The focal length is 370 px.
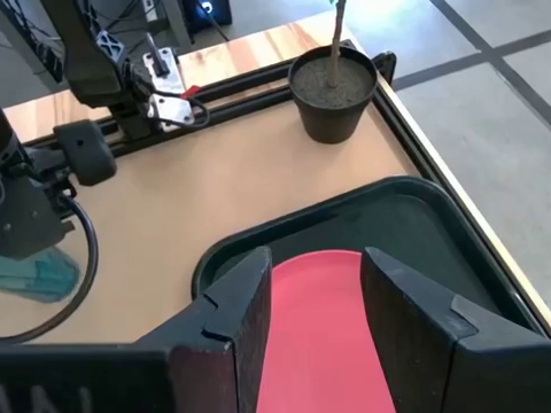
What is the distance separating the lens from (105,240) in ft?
1.800

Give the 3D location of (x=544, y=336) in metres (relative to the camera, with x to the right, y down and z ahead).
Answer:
(0.310, 0.150, 0.410)

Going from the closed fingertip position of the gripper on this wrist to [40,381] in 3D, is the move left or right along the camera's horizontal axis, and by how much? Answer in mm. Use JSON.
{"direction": "left", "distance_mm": 37}

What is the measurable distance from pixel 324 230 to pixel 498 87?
176.4 cm

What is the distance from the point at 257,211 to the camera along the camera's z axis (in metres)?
0.546

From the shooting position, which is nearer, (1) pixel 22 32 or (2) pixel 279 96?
(2) pixel 279 96

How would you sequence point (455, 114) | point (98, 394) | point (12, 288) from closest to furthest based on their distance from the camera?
point (98, 394) → point (12, 288) → point (455, 114)

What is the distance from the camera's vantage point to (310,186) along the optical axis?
0.560m

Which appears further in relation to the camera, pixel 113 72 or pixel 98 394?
pixel 113 72

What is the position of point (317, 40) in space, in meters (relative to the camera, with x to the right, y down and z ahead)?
(0.082, -0.322, 0.717)

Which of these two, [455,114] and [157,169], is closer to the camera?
[157,169]

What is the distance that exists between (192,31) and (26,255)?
2016mm

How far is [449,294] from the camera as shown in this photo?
7.3 centimetres

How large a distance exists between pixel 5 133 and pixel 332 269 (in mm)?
350

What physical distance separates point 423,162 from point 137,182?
1.453 feet

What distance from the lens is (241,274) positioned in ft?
0.279

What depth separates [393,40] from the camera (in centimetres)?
204.3

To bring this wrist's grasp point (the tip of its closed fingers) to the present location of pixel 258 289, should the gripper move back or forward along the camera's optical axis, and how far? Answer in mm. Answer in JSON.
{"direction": "back", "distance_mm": 29}

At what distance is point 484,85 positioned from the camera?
1812mm

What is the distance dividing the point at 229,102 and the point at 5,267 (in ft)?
1.327

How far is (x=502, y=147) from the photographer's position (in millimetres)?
1605

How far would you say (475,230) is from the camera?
48.6 cm

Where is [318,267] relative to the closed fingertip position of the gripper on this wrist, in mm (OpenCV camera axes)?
(39, 57, 350)

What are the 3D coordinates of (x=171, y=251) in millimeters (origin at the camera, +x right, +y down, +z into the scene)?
(-145, 64, 528)

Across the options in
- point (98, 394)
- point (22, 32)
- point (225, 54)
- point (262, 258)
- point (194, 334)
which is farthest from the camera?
point (22, 32)

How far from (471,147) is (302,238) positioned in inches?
55.88

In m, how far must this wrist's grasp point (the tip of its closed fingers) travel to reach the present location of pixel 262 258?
0.023
